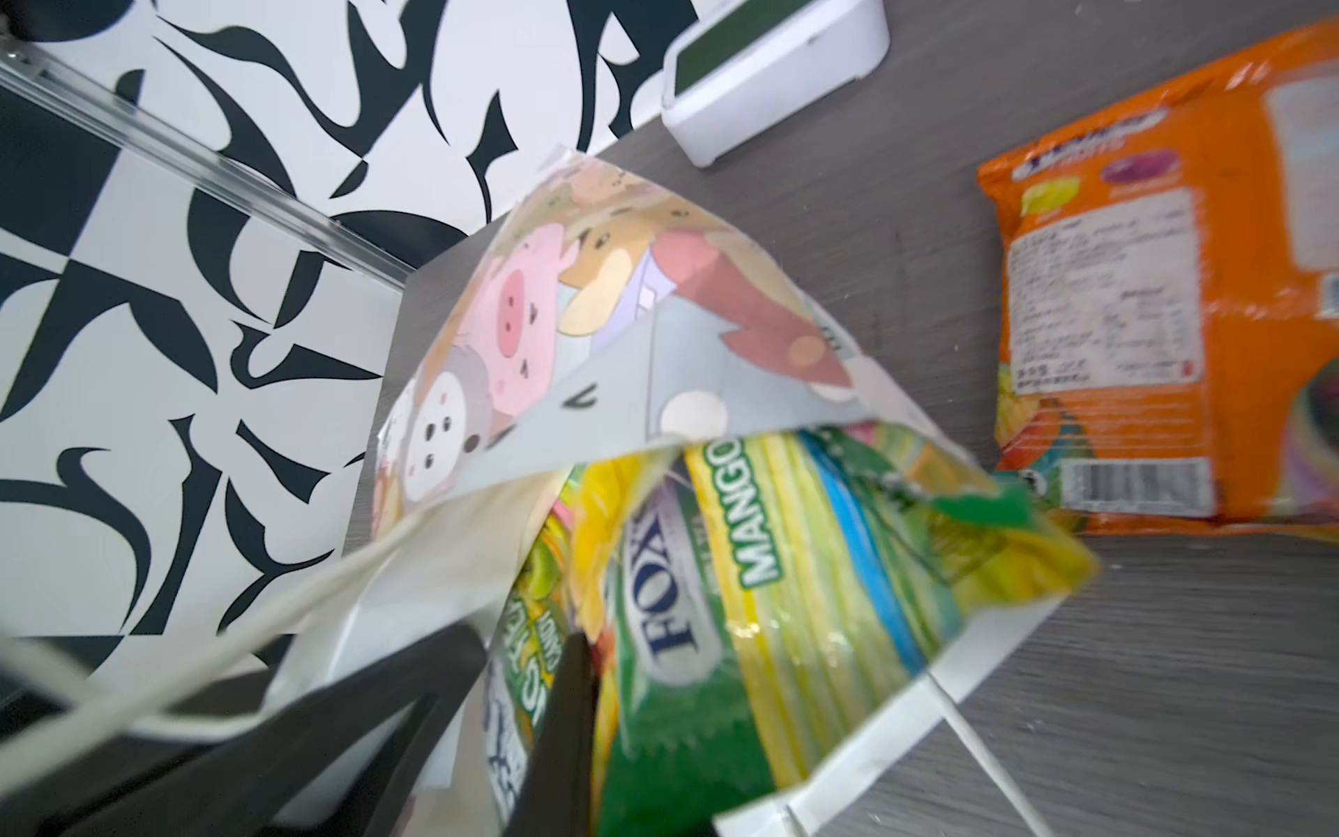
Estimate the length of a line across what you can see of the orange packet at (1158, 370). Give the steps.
Actual size: about 14.8 cm
Opposite edges: (1158, 86), (1158, 532)
Apparent size = 532 - 86 = 446 px
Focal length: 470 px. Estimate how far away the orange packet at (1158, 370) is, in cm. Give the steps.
Distance from the camera = focal length * actual size / apparent size = 470 * 14.8 / 446 = 15.6 cm
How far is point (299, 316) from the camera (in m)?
0.61
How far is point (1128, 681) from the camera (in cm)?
15.5
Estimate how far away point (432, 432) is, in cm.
18.7
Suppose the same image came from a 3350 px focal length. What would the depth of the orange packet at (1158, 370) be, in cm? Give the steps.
Distance from the camera = focal length * actual size / apparent size = 3350 * 14.8 / 446 = 111.2 cm
